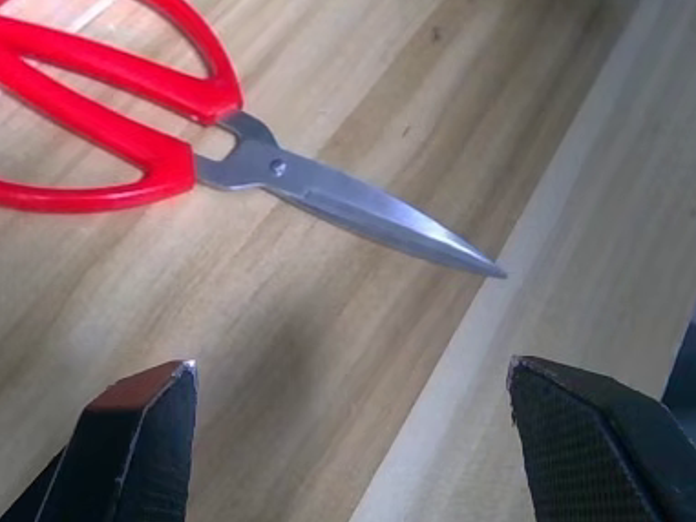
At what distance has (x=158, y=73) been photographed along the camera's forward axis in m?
0.200

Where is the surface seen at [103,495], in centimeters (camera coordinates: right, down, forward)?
(-2.4, 2.3, 6.6)

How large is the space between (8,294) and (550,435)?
0.416ft

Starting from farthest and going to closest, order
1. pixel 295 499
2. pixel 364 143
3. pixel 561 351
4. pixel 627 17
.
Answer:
pixel 627 17, pixel 364 143, pixel 561 351, pixel 295 499

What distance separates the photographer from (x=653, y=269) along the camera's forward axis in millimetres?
207

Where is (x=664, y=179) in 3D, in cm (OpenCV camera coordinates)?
(9.4, -2.4, 22.7)

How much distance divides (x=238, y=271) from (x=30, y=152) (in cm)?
6.4

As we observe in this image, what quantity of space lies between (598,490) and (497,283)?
120 millimetres

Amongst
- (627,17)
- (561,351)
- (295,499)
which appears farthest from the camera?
(627,17)

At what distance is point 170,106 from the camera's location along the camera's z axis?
7.88 inches

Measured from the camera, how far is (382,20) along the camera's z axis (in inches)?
9.50

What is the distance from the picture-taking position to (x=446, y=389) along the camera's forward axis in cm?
17.3

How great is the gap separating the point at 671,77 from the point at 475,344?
13.3 centimetres

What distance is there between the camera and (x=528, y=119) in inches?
9.03

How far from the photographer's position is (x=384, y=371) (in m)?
0.173

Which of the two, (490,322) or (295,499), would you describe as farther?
(490,322)

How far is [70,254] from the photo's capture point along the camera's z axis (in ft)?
0.562

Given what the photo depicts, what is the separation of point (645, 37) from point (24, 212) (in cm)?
21.3

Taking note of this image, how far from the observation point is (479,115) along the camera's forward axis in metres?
0.226

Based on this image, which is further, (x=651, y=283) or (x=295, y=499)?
(x=651, y=283)

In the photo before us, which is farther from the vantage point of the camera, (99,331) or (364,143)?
(364,143)

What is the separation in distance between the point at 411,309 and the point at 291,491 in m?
0.056

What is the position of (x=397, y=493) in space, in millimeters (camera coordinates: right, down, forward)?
(11, 51, 157)
